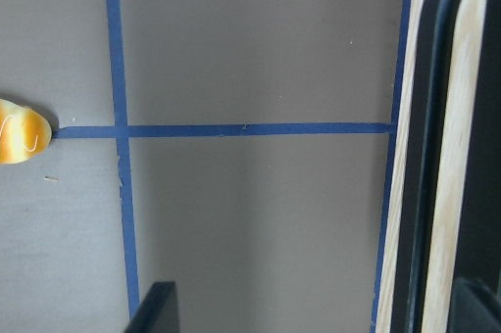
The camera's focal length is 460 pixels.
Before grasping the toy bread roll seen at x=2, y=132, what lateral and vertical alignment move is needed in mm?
216 to the left, 37 up
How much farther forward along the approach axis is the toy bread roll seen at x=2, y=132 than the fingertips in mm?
176
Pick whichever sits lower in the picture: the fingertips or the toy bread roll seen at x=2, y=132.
the fingertips
